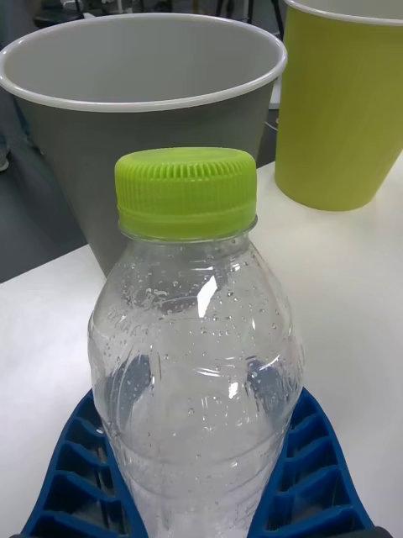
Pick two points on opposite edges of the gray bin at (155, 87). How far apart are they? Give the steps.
Physical size ≈ 19.5 cm
Edge pixels: (50, 162), (275, 38)
Size in pixels = √((275 − 50)² + (162 − 38)²) = 257 px
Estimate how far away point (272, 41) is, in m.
0.252
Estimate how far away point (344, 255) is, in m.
0.422
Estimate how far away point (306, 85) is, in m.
0.372
